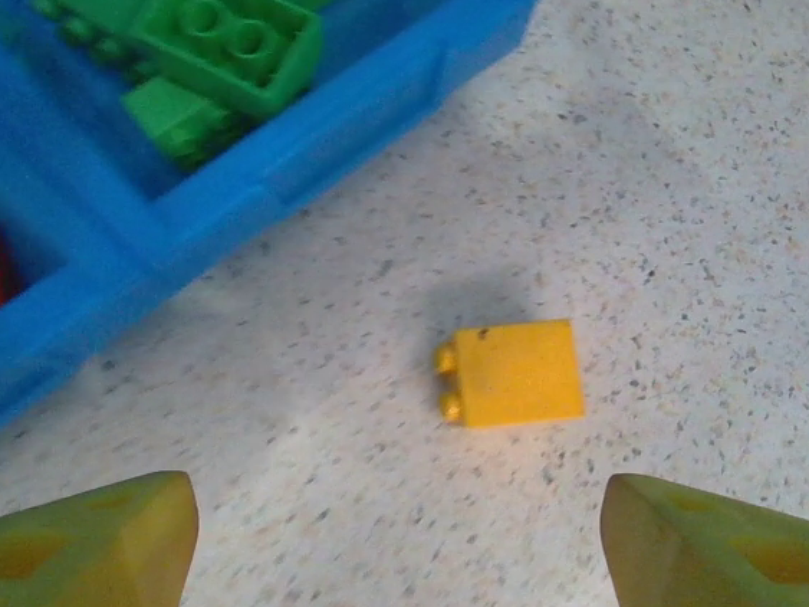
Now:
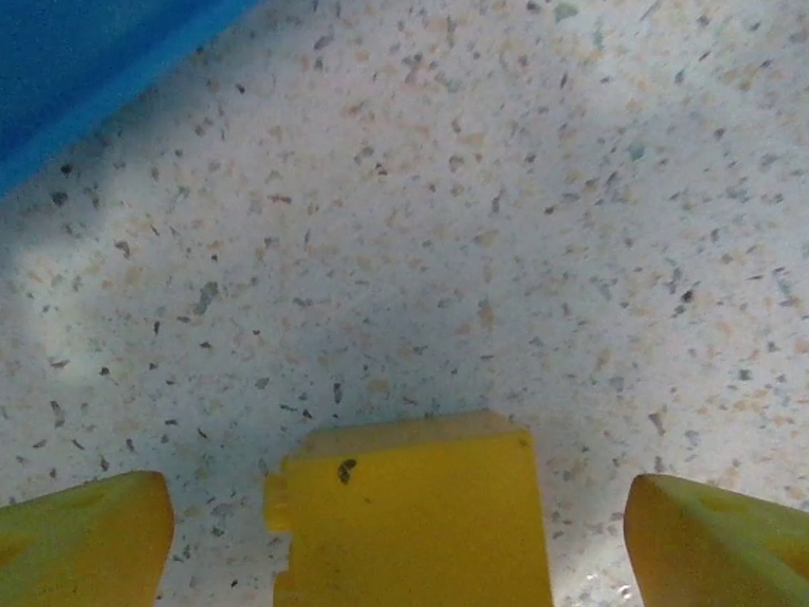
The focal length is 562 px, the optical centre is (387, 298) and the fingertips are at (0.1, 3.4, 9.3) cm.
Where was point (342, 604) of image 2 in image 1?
[482, 396]
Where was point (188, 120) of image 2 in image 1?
[375, 173]
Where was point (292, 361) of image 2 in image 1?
[433, 303]
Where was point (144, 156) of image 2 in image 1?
[352, 191]
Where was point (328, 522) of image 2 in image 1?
[474, 358]
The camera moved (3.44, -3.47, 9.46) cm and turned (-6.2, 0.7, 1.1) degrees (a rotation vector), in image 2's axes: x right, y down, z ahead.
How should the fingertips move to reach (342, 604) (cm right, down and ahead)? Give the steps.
Same point in image 1: (482, 396)
Lens distortion: small
Corrected for the turn = (482, 396) rotated by (6.2, -0.7, -1.1) degrees = (475, 332)
Shift in y = 332 - 604 = -272 px
Pixels from centre = 332 - 298 = 34 px
Depth = (focal length * move down - pixels from centre * move ahead) / shift = (562 * (-3.47) - 34 * 9.46) / (-272) = (-1950.14 - 321.64) / (-272) = -2271.78 / (-272) = 8.4 cm
Right of the camera = (x - centre x) * depth / focal length = (342 - 387) * 8.4 / 562 = -0.7 cm
Down from the camera = (y - centre y) * depth / focal length = (604 - 298) * 8.4 / 562 = 4.6 cm
From the fingertips = (right, down, depth) - fingertips = (-0.7, 4.6, 8.4) - (0.1, 3.4, 9.3) = (-0.8, 1.2, -0.9) cm
Between the fingers? yes
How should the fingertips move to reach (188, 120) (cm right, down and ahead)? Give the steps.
Same point in image 1: (375, 173)
Lens distortion: small
Corrected for the turn = (375, 173) rotated by (6.2, -0.7, -1.1) degrees = (365, 108)
Shift in x = 365 - 188 = 177 px
Pixels from centre = 365 - 387 = -22 px
Depth = (focal length * move right - pixels from centre * move ahead) / shift = (562 * 3.44 - (-22) * 9.46) / 177 = (1933.28 - (-208.12)) / 177 = 2141.4 / 177 = 12.1 cm
Right of the camera = (x - centre x) * depth / focal length = (188 - 387) * 12.1 / 562 = -4.3 cm
Down from the camera = (y - centre y) * depth / focal length = (120 - 298) * 12.1 / 562 = -3.8 cm
From the fingertips = (right, down, depth) - fingertips = (-4.3, -3.8, 12.1) - (0.1, 3.4, 9.3) = (-4.4, -7.2, 2.8) cm
Between the fingers? no
